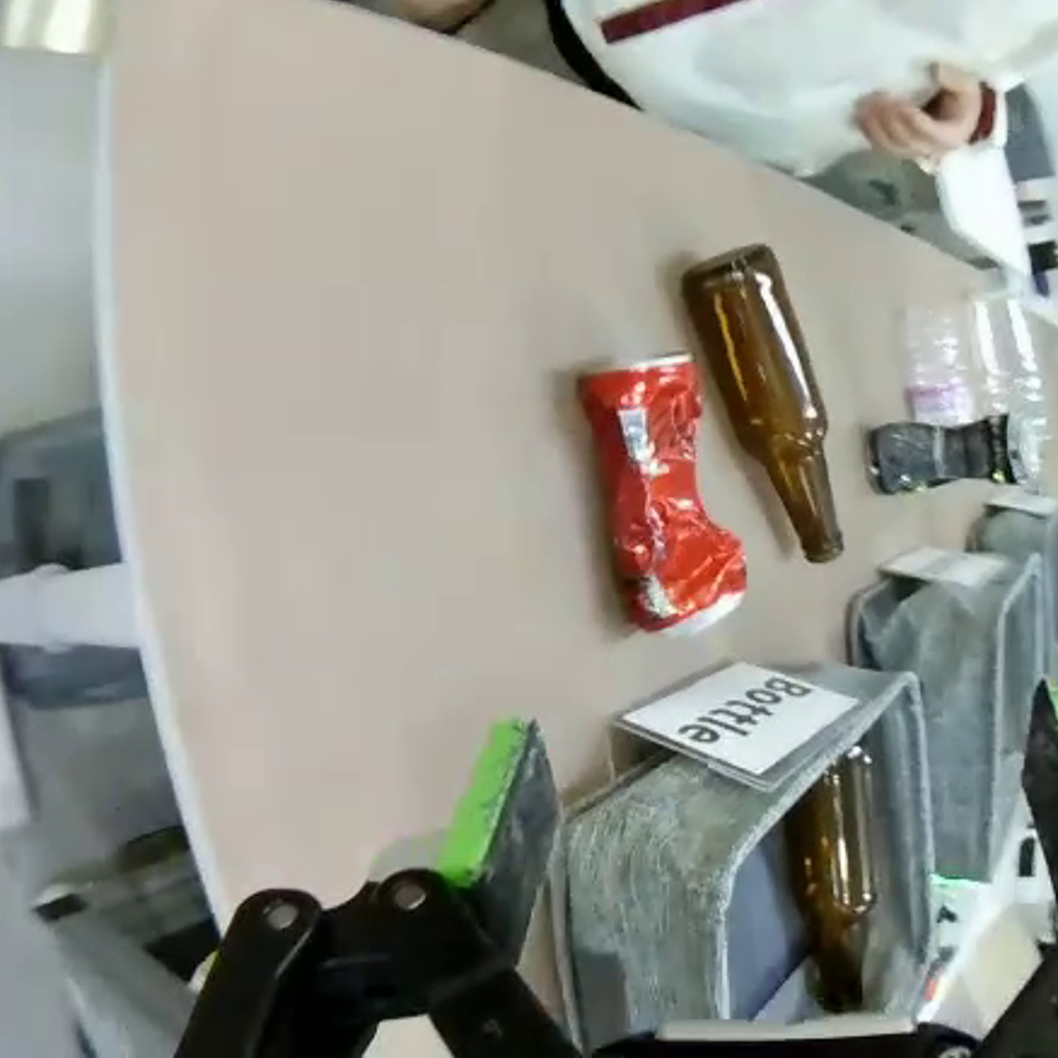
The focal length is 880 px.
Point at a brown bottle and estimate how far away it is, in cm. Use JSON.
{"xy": [735, 291], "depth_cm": 45.1}
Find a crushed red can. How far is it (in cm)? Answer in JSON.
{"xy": [682, 568], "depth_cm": 38.2}
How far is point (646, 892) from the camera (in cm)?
29.9
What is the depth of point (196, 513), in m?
0.239
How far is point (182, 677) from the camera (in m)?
0.228
